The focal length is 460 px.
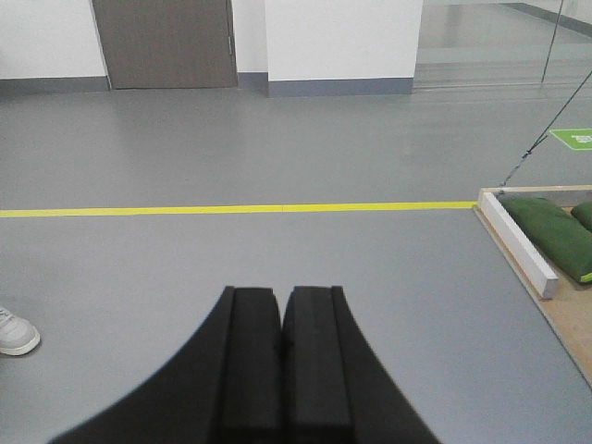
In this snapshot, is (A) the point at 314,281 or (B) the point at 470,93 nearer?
(A) the point at 314,281

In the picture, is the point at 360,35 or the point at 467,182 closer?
the point at 467,182

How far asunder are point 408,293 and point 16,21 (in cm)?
308.8

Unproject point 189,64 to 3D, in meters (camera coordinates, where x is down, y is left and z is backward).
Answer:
(-0.950, 0.659, -3.191)

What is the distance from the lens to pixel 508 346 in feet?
3.96

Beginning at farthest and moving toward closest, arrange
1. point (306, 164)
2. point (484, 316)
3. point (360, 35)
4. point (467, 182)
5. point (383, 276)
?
point (360, 35), point (306, 164), point (467, 182), point (383, 276), point (484, 316)

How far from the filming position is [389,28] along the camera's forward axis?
2819mm

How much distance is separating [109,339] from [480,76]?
2.81 m

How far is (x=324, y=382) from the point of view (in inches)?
3.73

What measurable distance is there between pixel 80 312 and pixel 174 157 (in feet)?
3.50

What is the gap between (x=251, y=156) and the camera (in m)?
2.27

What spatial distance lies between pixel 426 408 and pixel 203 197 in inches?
47.69

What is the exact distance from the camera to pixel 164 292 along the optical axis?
1.43 meters

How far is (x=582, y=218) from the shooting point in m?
1.60

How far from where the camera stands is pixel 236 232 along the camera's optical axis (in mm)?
1703

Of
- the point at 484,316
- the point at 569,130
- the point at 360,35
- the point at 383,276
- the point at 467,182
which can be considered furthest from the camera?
the point at 360,35

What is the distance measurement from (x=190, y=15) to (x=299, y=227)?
197.9 cm

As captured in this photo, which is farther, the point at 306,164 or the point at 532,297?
the point at 306,164

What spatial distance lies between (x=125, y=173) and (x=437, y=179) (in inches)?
56.12

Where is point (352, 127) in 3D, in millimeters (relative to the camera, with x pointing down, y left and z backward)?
(-414, -383, -2559)

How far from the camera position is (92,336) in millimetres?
1288

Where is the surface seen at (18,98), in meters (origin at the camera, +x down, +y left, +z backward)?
(-0.711, 1.834, -3.195)

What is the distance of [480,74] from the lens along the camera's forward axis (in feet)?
10.05
